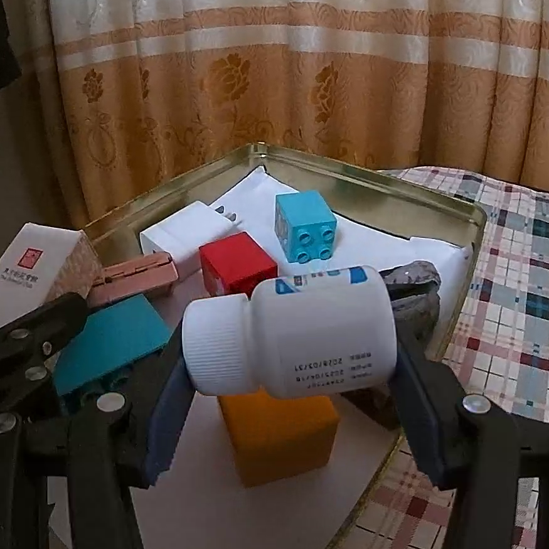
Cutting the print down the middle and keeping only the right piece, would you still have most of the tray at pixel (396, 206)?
yes
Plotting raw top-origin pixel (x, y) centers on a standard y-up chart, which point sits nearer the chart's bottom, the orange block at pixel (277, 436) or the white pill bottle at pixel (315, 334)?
the white pill bottle
